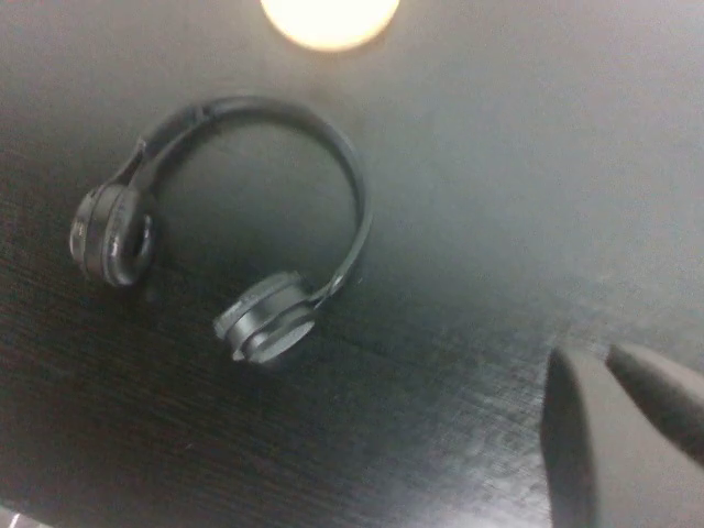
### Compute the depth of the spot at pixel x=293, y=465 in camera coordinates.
I'd say 42.5 centimeters.

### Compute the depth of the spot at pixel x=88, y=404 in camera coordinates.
I'd say 43.2 centimeters.

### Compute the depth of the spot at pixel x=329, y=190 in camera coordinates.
I'd say 47.0 centimeters.

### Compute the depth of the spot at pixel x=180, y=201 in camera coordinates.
I'd say 46.6 centimeters.

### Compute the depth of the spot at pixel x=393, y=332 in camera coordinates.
I'd say 44.7 centimeters.

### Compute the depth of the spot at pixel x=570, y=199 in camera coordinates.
I'd say 48.0 centimeters.

